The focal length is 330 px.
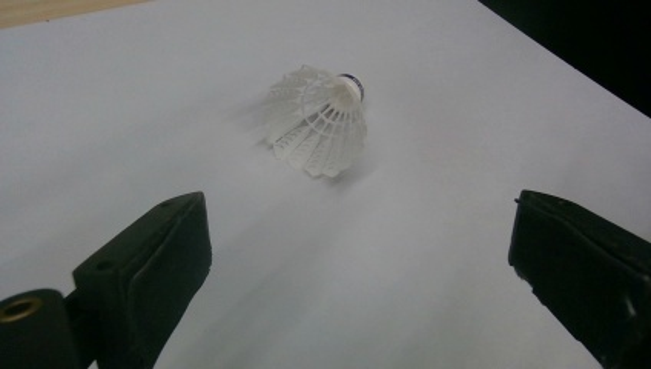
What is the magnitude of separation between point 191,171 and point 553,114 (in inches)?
12.20

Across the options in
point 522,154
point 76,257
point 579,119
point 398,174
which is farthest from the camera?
point 579,119

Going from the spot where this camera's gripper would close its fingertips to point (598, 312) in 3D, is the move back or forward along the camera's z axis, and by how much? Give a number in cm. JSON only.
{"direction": "back", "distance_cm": 5.4}

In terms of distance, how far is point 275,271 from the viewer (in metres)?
0.170

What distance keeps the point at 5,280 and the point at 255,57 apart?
0.635 feet

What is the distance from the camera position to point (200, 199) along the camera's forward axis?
3.49 inches

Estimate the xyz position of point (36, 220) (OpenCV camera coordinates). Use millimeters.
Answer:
(-137, 17, 156)

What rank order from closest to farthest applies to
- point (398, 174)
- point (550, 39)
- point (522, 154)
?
point (398, 174)
point (522, 154)
point (550, 39)

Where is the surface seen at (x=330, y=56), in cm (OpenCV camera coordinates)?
(0.4, -10.5, 27.3)

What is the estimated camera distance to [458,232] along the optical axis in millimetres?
209

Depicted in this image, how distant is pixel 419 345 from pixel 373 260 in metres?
0.048

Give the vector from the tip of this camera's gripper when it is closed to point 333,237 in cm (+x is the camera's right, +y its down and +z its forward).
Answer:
(-0.5, 2.2, 7.4)

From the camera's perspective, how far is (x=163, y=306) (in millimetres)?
69

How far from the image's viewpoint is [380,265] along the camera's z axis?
18.6 centimetres

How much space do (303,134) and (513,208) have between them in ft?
0.505

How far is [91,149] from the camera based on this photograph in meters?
0.181

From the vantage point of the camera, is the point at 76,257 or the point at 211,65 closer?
the point at 76,257

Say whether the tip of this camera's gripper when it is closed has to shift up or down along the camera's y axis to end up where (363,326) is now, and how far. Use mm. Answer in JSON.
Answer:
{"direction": "down", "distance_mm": 63}

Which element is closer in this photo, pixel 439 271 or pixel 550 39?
pixel 439 271

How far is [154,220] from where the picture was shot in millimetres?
77

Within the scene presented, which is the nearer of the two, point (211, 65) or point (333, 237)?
point (333, 237)

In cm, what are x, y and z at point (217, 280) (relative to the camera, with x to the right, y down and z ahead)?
(-5.3, 4.6, 16.1)

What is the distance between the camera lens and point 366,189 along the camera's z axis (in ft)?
0.690

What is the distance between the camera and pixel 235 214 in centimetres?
18.1

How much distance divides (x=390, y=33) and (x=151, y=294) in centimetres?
31.0

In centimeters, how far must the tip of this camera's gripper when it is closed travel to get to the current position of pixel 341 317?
7.9

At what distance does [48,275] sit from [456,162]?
0.245 metres
